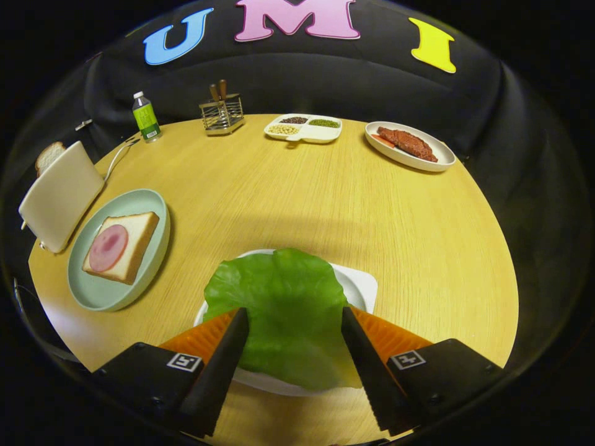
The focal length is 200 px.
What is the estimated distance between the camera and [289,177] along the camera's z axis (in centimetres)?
30.3

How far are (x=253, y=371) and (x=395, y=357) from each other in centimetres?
10.4

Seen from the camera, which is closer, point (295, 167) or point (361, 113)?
point (295, 167)

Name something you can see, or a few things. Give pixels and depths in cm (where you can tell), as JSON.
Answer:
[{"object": "round wooden table", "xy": [298, 199], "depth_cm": 27.0}, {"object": "wire utensil holder", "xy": [222, 114]}, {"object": "round pink ham slice", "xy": [108, 248]}, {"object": "white tray", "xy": [362, 289], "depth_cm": 17.2}, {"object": "green-labelled bottle", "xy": [146, 116]}, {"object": "flat green lettuce leaf", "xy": [273, 278], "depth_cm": 15.6}]

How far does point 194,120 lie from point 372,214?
712 mm

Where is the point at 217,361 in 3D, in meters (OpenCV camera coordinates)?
(-0.040, 0.077, 0.071)

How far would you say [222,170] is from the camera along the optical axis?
0.32m

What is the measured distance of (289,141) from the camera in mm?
390

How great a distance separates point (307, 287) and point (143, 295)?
194mm

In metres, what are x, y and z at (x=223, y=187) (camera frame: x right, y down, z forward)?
(-0.113, -0.063, 0.292)

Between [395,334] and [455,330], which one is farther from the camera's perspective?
[455,330]

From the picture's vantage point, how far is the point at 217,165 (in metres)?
0.34

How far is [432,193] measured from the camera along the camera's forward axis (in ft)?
0.92

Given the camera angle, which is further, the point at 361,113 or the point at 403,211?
the point at 361,113

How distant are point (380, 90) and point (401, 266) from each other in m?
0.57

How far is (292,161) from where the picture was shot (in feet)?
1.10

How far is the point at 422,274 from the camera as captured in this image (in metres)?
0.19

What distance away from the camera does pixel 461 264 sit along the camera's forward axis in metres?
0.19
